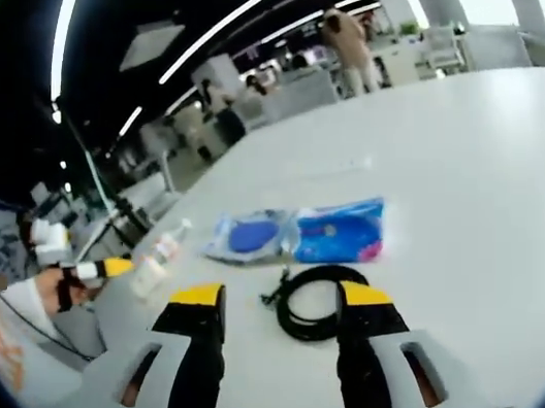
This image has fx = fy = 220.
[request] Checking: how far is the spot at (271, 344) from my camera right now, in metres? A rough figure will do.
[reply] Looks like 0.22 metres.
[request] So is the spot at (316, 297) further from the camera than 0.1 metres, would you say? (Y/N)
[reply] Y
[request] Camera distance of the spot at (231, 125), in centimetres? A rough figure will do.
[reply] Close to 357 centimetres.
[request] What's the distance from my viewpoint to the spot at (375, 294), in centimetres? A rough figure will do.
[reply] About 9 centimetres.
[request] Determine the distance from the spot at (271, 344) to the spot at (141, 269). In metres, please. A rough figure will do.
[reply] Roughly 0.32 metres.
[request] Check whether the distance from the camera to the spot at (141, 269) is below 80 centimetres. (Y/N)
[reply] Y
